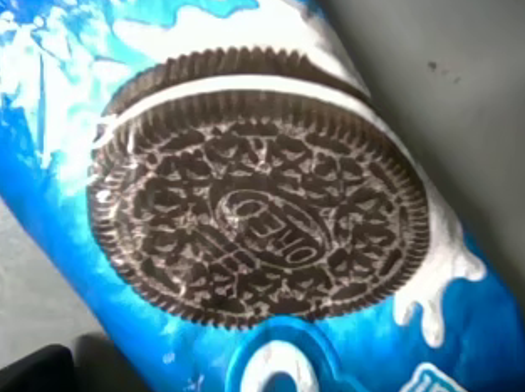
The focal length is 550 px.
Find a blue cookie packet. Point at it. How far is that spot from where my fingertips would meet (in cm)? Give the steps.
Where the fingertips would meet: pixel (327, 379), depth ≈ 9.5 cm
Blue cookie packet: pixel (91, 12), depth ≈ 7.2 cm
Forward = object depth - fingertip depth = 7.2 - 9.5 = -2.3 cm
Right of the fingertips ≈ -3.1 cm
Down from the fingertips ≈ -5.7 cm
Distance = √(forward² + right² + down²) = √((-2.3)² + (-3.1)² + (-5.7)²) = 6.9 cm
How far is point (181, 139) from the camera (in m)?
0.073
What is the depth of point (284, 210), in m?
0.078
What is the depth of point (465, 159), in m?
0.101
